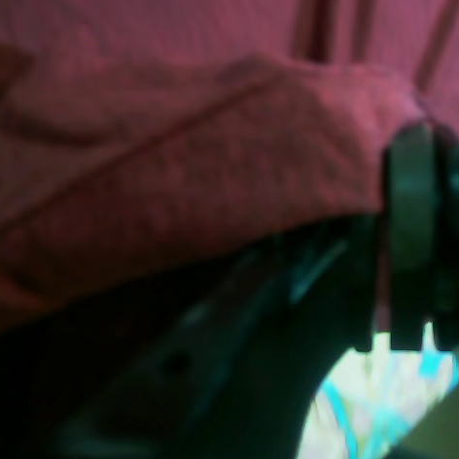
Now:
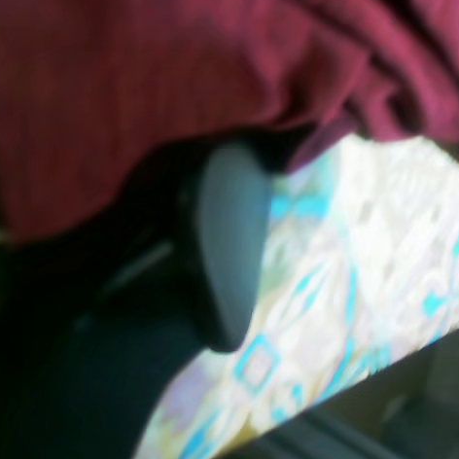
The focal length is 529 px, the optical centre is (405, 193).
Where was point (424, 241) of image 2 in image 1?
hidden
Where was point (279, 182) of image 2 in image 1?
hidden
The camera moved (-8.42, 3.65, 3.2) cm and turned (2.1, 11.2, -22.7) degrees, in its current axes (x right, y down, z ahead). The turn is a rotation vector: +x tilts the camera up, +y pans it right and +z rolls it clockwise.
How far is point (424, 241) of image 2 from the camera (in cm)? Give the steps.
Same point in image 1: hidden, so can't triangulate
Estimated depth ≈ 20.9 cm
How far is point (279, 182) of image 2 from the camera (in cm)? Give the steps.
Same point in image 1: hidden, so can't triangulate
Estimated depth ≈ 12.5 cm
